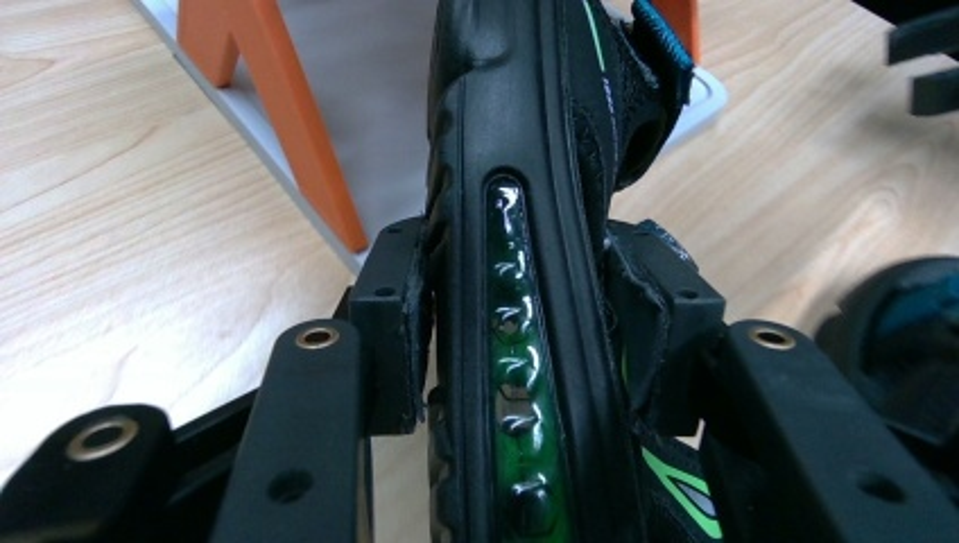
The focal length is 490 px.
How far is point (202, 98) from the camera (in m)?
0.227
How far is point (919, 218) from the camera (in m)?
0.278
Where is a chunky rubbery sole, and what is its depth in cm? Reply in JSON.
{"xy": [500, 123], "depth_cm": 9.5}
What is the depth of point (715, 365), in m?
0.077
